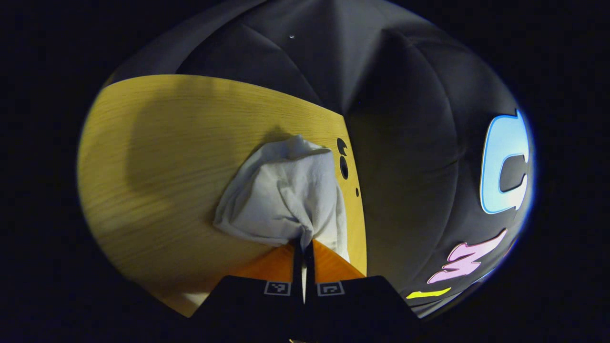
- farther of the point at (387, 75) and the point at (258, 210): The point at (387, 75)
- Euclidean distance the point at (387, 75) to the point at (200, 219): 45.6 centimeters
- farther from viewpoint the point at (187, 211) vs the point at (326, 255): The point at (326, 255)
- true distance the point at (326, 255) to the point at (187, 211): 10.3 centimeters
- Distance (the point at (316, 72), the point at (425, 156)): 37.1 centimeters
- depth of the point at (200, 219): 7.4 centimeters
